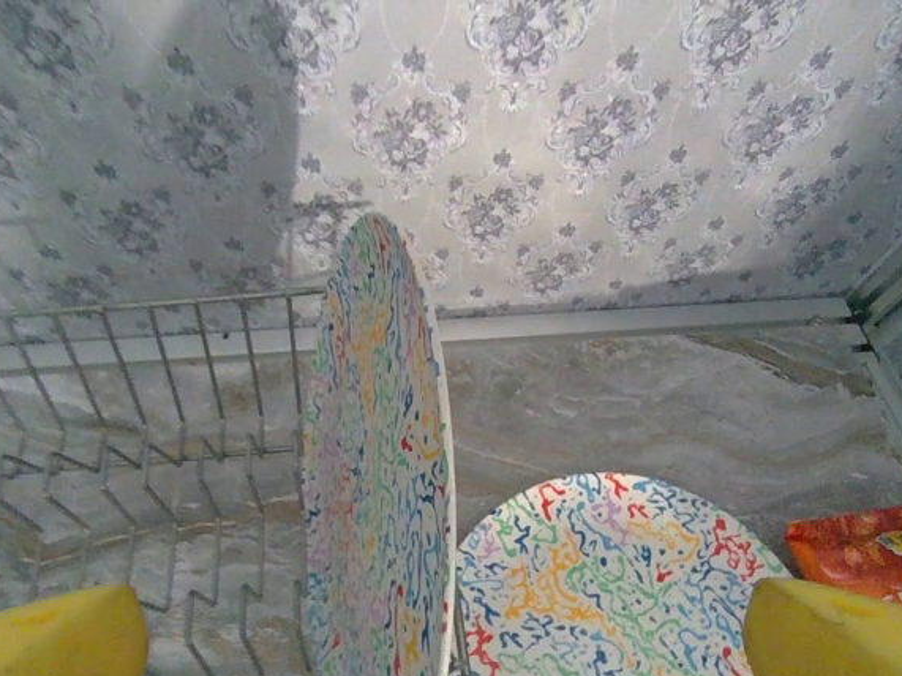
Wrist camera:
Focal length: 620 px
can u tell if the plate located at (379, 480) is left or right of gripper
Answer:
left
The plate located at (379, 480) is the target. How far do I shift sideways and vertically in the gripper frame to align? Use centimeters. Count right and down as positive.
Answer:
(-2.5, 7.4)
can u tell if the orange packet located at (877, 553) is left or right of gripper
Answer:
right
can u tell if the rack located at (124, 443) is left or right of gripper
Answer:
left
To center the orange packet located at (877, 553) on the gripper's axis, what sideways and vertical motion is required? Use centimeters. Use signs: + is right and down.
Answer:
(26.7, 18.3)
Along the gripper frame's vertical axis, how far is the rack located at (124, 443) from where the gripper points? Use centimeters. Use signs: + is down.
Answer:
14.7
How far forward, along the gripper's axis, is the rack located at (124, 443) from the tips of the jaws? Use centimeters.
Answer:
29.4
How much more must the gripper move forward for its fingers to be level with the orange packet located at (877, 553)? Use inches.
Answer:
8.7
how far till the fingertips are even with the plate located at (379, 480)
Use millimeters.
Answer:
142
